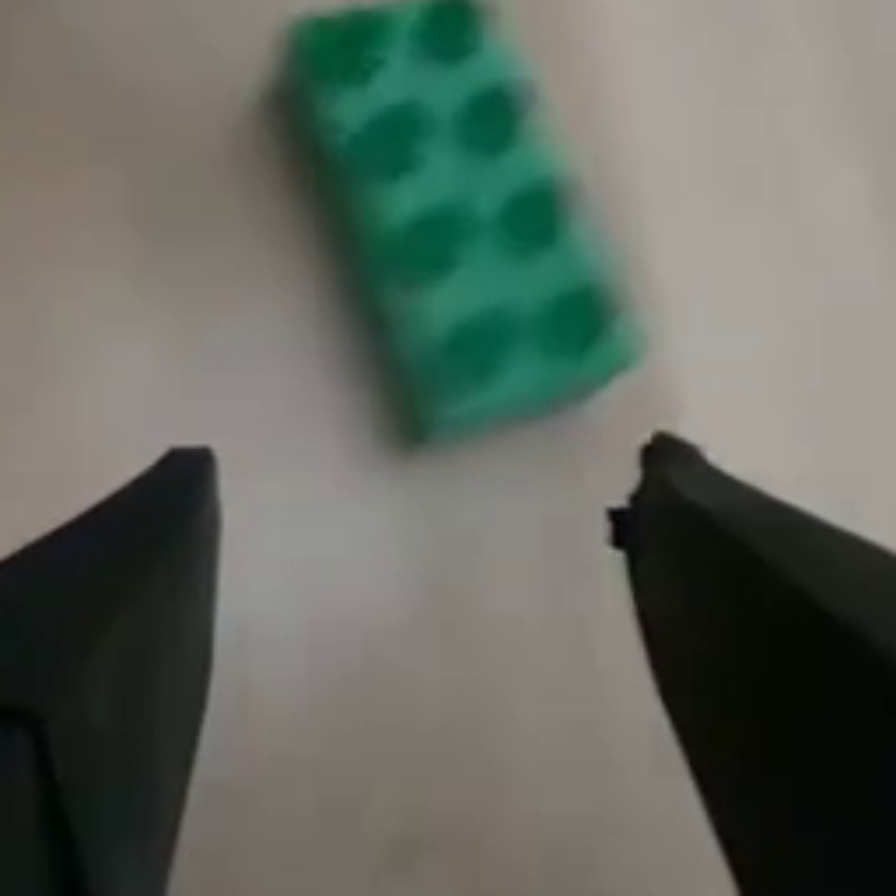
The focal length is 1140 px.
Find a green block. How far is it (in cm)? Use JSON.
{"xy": [474, 250], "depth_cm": 15.6}
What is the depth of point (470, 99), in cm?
16.4
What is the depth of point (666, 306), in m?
0.181
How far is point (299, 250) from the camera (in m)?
0.172
